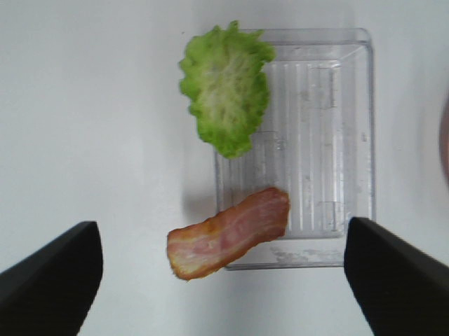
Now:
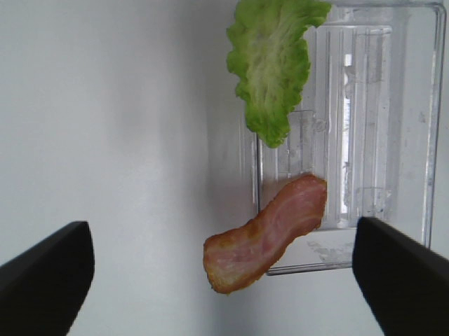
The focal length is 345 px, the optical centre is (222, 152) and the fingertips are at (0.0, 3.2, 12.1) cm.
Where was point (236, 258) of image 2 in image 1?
[196, 250]
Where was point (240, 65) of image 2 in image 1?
[192, 89]
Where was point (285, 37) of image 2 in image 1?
[241, 70]
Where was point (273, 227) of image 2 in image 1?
[233, 229]
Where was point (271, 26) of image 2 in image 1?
[223, 61]
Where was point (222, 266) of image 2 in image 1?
[183, 256]
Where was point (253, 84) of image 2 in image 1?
[208, 105]
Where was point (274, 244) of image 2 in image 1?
[234, 244]
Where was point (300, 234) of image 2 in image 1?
[264, 240]
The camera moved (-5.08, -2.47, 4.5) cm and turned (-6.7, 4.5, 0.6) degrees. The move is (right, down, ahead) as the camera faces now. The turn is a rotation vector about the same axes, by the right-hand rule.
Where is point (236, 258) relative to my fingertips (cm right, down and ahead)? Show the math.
Match in image 1: (196, 250)
Lens distortion: small
Corrected for the turn = (196, 250) rotated by (6.7, -4.5, -0.6) degrees = (170, 209)
Disparity in x = 170 - 236 = -66 px
Pixels from centre = 170 - 222 = -52 px
Depth = (focal length * move right - pixels from centre * move ahead) / disparity = (345 * (-5.08) - (-52) * 4.5) / (-66) = (-1752.6 - (-234)) / (-66) = -1518.6 / (-66) = 23.0 cm
Right of the camera = (x - centre x) * depth / focal length = (236 - 222) * 23.0 / 345 = 0.9 cm
Down from the camera = (y - centre y) * depth / focal length = (258 - 152) * 23.0 / 345 = 7.1 cm
From the fingertips = (right, down, depth) - fingertips = (0.9, 7.1, 23.0) - (0.0, 3.2, 12.1) = (0.9, 3.9, 10.9) cm
Between the fingers? no
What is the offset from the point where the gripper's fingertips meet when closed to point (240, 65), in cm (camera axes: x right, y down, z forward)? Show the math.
Match in image 1: (192, 89)
Lens distortion: small
Corrected for the turn = (192, 89) rotated by (6.7, -4.5, -0.6) degrees = (162, 46)
Disparity in x = 162 - 240 = -78 px
Pixels from centre = 162 - 222 = -60 px
Depth = (focal length * move right - pixels from centre * move ahead) / disparity = (345 * (-5.08) - (-60) * 4.5) / (-78) = (-1752.6 - (-270)) / (-78) = -1482.6 / (-78) = 19.0 cm
Right of the camera = (x - centre x) * depth / focal length = (240 - 222) * 19.0 / 345 = 1.0 cm
Down from the camera = (y - centre y) * depth / focal length = (65 - 152) * 19.0 / 345 = -4.8 cm
From the fingertips = (right, down, depth) - fingertips = (1.0, -4.8, 19.0) - (0.0, 3.2, 12.1) = (1.0, -8.0, 6.9) cm
Between the fingers? no
